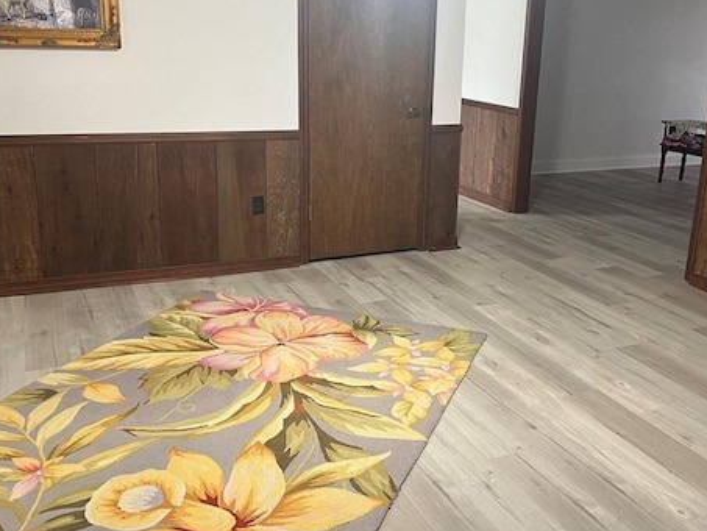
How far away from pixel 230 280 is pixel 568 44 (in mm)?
4613

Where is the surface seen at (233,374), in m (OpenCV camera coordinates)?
(-0.50, 0.45, 3.10)

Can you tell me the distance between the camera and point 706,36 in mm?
7734

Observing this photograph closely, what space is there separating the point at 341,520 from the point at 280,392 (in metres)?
0.82

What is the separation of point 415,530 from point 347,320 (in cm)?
161

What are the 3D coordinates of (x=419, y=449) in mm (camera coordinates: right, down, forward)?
(231, 642, 2581)

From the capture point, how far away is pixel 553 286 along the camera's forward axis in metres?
4.21

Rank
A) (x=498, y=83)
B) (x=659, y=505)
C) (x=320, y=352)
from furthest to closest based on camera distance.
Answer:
(x=498, y=83), (x=320, y=352), (x=659, y=505)

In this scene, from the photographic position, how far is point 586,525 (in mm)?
2180

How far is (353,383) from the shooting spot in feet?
9.98

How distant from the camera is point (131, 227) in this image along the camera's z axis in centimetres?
411

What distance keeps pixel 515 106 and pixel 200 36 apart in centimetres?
280

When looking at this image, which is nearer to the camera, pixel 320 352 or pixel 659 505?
pixel 659 505

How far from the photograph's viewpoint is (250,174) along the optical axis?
14.0ft

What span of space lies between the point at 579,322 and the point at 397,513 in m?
1.83

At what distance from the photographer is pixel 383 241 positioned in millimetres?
4747

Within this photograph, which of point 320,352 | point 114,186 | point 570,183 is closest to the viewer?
point 320,352

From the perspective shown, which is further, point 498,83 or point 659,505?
point 498,83

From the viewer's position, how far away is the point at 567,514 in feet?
7.31

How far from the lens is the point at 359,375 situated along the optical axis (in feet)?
10.2

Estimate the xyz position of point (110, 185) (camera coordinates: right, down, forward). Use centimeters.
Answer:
(-131, -43, 401)

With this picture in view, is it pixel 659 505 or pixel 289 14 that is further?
pixel 289 14

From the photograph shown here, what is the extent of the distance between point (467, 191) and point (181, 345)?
12.4 feet
